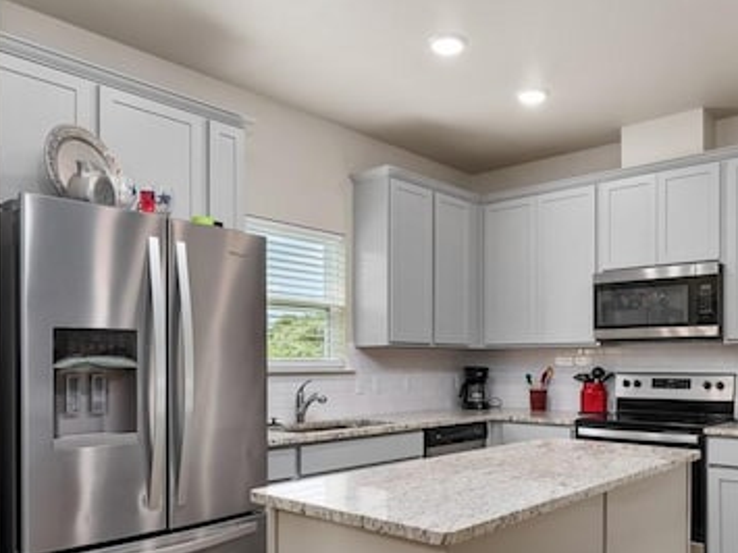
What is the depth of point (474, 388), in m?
5.215
